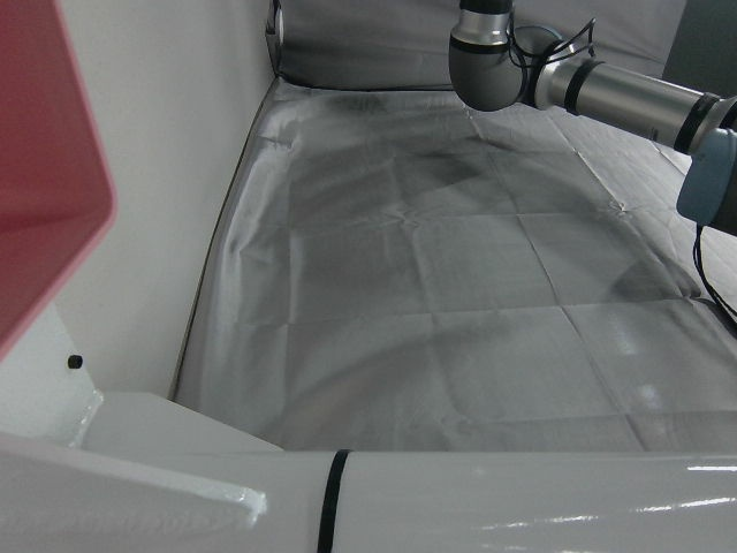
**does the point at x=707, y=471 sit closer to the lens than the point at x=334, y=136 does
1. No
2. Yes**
2

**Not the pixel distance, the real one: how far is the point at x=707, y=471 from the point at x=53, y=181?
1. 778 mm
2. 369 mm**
2

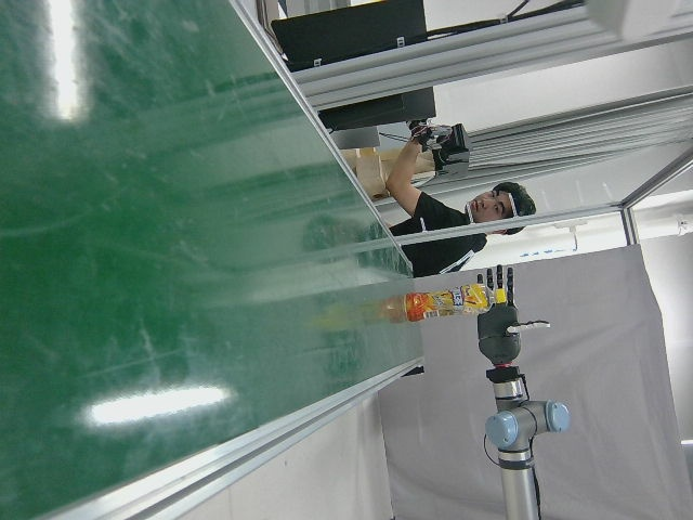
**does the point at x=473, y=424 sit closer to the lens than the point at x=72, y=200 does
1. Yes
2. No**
2

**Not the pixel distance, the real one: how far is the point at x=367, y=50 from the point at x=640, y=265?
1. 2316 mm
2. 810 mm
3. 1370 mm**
3

